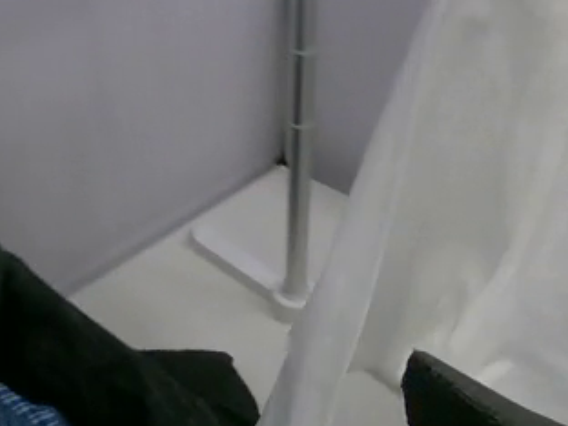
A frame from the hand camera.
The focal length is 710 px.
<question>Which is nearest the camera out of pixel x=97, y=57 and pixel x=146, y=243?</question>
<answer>pixel x=97, y=57</answer>
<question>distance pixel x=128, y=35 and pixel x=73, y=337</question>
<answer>That's roughly 554 mm.</answer>
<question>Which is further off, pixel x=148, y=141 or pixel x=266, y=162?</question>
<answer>Pixel x=266, y=162 sits farther back.</answer>
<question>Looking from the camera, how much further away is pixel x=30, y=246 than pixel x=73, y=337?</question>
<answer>About 468 mm.</answer>
